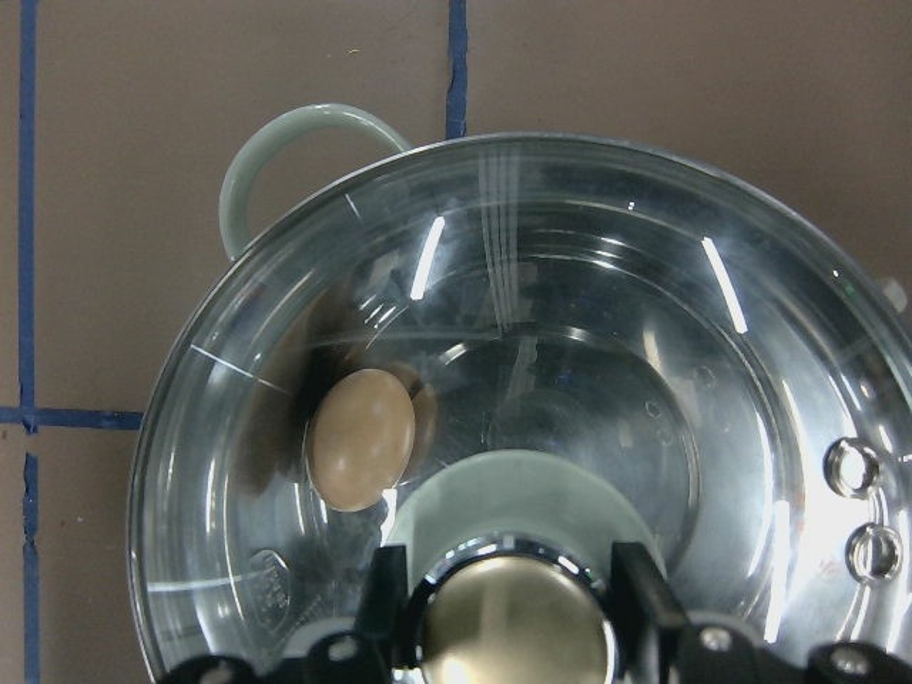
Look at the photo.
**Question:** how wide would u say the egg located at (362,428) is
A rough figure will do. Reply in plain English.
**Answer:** I'd say 4 cm.

